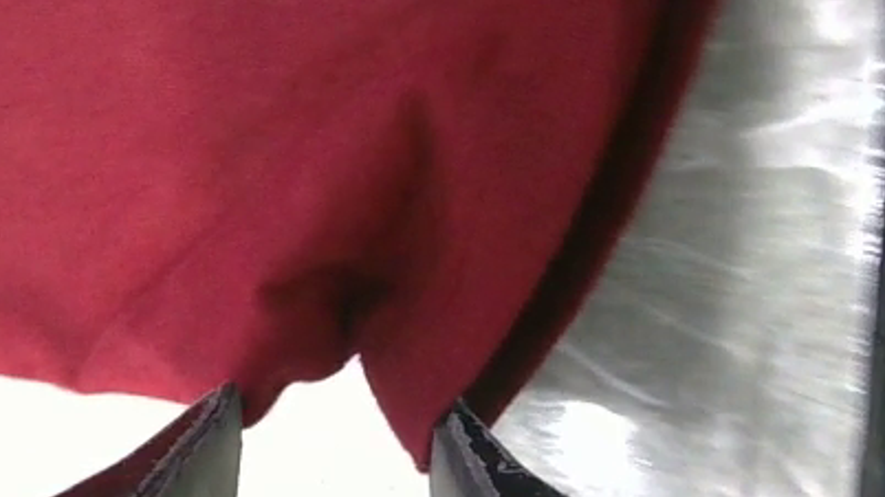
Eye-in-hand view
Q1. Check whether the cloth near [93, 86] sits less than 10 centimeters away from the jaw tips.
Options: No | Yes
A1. Yes

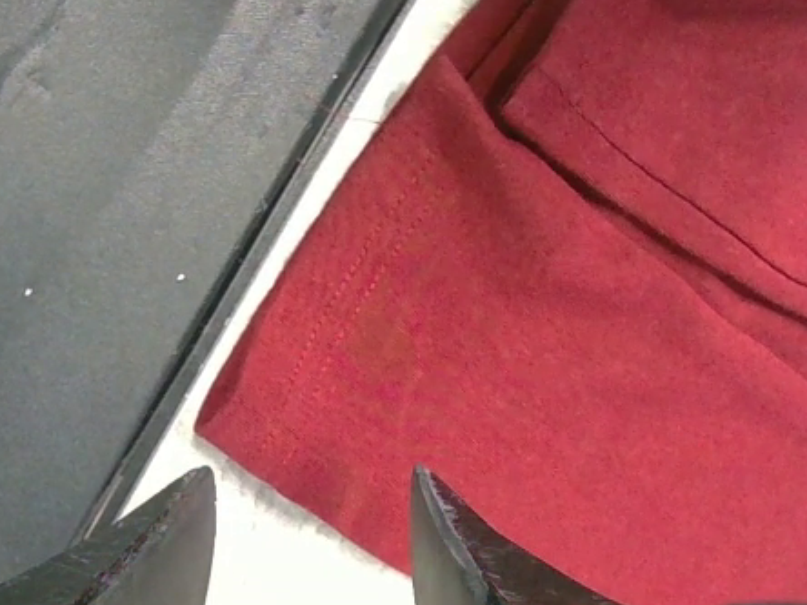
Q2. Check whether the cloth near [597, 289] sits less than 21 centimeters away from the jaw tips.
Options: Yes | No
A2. Yes

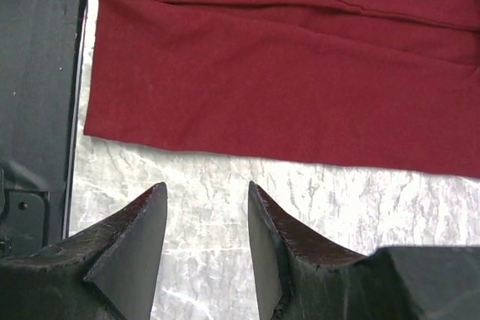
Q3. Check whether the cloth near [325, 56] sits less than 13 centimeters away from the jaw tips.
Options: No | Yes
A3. No

